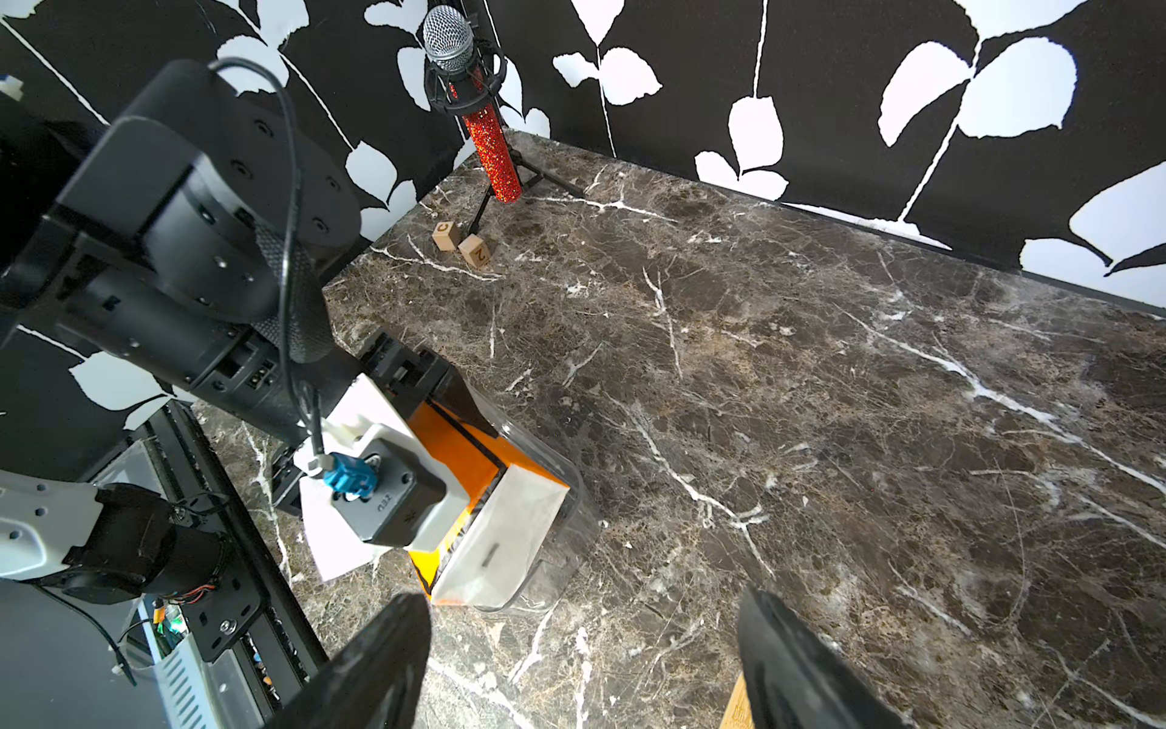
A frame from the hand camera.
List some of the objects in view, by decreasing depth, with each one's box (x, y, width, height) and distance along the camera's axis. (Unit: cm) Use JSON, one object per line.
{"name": "small wooden cube", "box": [432, 221, 30, 31], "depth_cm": 63.2}
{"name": "small wooden cube", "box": [458, 234, 33, 35], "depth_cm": 60.5}
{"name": "red glitter microphone", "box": [423, 5, 99, 198], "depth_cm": 42.3}

